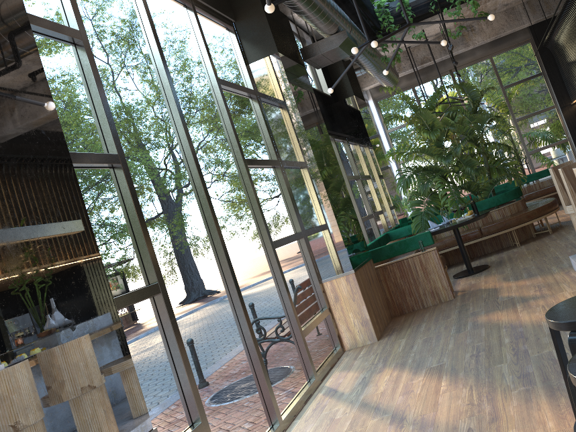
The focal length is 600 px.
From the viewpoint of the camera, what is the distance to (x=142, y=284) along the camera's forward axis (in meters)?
3.63

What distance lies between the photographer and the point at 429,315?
662cm

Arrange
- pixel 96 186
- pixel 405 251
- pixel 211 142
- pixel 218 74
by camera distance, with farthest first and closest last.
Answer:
pixel 405 251 → pixel 218 74 → pixel 211 142 → pixel 96 186

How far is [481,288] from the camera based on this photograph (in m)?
7.03

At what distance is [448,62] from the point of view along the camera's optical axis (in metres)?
13.6

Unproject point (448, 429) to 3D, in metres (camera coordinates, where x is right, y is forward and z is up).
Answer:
(0.93, 3.48, -1.22)

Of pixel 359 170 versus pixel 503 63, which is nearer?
pixel 359 170

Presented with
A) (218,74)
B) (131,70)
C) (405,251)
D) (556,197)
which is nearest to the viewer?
(131,70)

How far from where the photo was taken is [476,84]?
1352 centimetres

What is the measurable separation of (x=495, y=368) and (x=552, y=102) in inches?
418

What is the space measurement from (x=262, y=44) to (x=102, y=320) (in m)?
4.58

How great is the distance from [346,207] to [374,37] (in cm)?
414

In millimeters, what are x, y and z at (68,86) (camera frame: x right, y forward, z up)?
(-1280, 3555, 764)

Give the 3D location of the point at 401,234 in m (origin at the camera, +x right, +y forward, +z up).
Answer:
(1.91, 10.01, -0.31)

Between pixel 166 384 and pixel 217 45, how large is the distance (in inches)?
144

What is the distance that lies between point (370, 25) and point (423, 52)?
14.3 feet

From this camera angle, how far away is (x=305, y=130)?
639cm

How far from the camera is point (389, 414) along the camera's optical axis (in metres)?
4.08

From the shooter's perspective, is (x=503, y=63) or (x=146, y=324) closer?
(x=146, y=324)

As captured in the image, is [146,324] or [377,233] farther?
[377,233]

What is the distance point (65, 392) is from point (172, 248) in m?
1.86

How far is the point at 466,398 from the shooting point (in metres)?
3.83

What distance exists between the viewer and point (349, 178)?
31.0 ft
